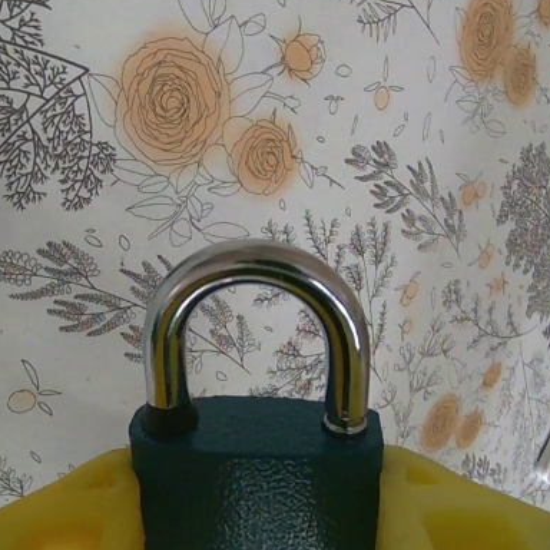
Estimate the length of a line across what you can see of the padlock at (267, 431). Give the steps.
Physical size ~ 3.7 cm
Edges: (129, 431), (380, 431)
Apparent size = 380 - 129 = 251 px
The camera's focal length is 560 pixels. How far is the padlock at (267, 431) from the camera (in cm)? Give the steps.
Distance from the camera = focal length * physical size / apparent size = 560 * 3.7 / 251 = 8.3 cm
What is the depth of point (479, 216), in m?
0.30
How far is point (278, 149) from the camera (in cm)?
20.6
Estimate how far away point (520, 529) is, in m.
0.07
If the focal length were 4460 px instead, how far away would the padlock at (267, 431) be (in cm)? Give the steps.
Distance from the camera = focal length * physical size / apparent size = 4460 * 3.7 / 251 = 65.7 cm
